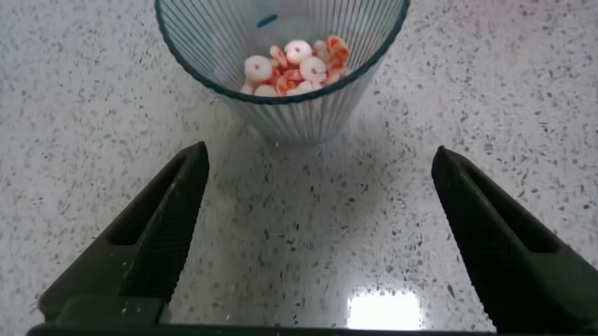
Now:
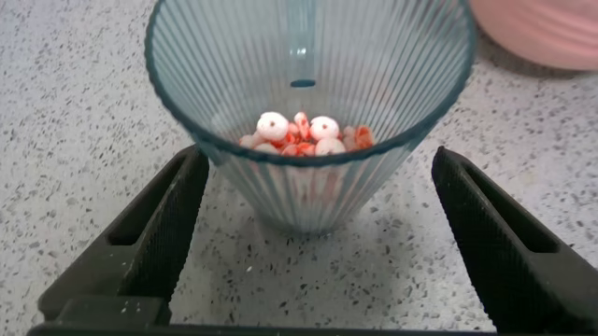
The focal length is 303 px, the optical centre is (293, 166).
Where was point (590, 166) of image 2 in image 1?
[571, 43]
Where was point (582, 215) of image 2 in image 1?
[553, 87]
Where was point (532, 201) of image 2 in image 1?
[512, 78]
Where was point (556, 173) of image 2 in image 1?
[539, 52]
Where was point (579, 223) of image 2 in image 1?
[548, 94]
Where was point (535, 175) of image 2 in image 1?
[520, 55]
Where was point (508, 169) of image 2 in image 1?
[497, 51]
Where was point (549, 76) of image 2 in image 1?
out of view
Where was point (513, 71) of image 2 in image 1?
out of view
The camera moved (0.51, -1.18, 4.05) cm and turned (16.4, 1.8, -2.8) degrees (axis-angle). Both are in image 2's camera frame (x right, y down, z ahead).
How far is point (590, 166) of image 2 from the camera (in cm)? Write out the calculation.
In image 1: (571, 43)
Lens distortion: small
With the camera's turn undone = (571, 43) rotated by (-16.4, -1.8, 2.8) degrees = (541, 150)
Shift in x = 541 - 590 = -49 px
Pixels from centre = 541 - 293 = 248 px
Depth = (focal length * move right - pixels from centre * move ahead) / shift = (303 * 0.51 - 248 * 4.05) / (-49) = (154.53 - 1004.4) / (-49) = -849.87 / (-49) = 17.3 cm
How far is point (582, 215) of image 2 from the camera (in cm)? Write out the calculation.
In image 1: (553, 87)
Lens distortion: small
With the camera's turn undone = (553, 87) rotated by (-16.4, -1.8, 2.8) degrees = (532, 188)
Shift in x = 532 - 582 = -50 px
Pixels from centre = 532 - 293 = 239 px
Depth = (focal length * move right - pixels from centre * move ahead) / shift = (303 * 0.51 - 239 * 4.05) / (-50) = (154.53 - 967.95) / (-50) = -813.42 / (-50) = 16.3 cm
